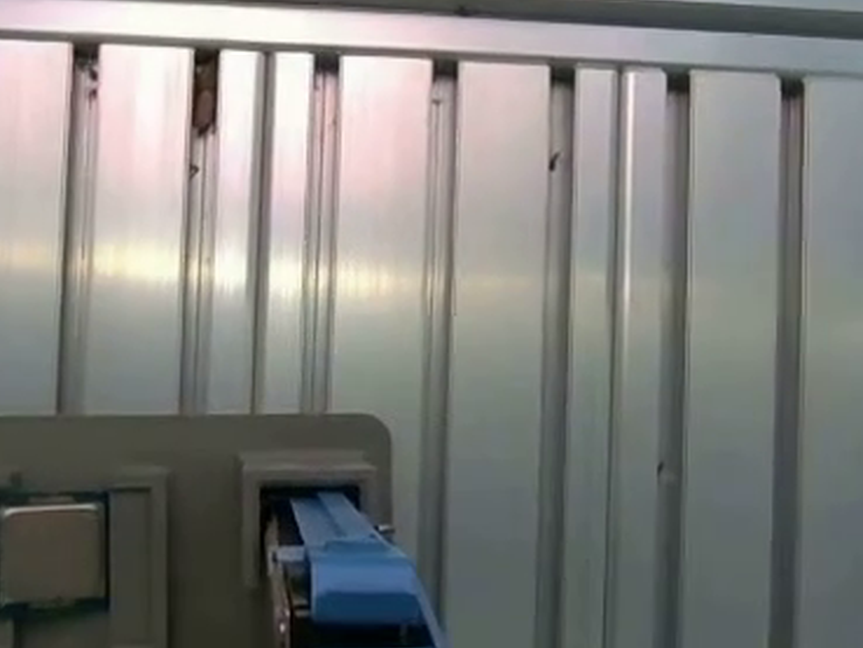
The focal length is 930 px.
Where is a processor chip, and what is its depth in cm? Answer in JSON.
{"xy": [52, 550], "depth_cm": 28.3}
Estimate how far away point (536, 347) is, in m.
0.309
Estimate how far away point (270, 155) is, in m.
0.308
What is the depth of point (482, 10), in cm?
31.8
